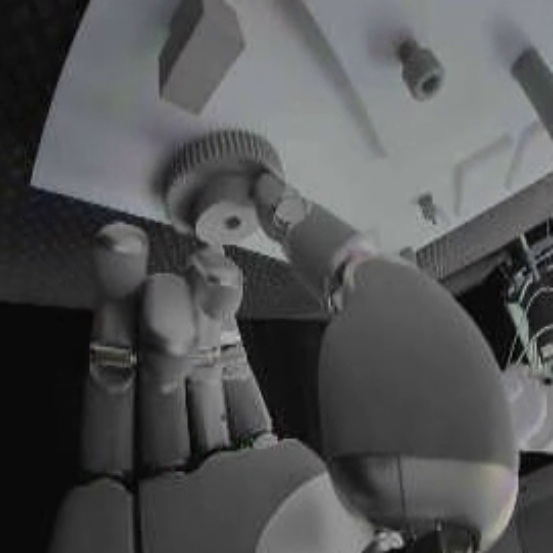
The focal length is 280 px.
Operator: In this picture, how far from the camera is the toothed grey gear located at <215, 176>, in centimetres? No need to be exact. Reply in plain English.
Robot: The camera is separated from the toothed grey gear located at <215, 176> by 12 cm.
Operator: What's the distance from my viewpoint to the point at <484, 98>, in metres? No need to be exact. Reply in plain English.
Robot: The camera sees the point at <484, 98> at a depth of 0.11 m.
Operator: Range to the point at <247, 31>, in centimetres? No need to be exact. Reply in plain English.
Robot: The point at <247, 31> appears at a camera distance of 8 cm.
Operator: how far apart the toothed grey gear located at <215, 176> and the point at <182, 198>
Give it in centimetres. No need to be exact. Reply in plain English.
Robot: The straight-line distance between the toothed grey gear located at <215, 176> and the point at <182, 198> is 2 cm.
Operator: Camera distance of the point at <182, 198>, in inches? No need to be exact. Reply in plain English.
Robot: The point at <182, 198> sits 5 in from the camera.
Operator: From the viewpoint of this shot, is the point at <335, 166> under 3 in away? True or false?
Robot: False
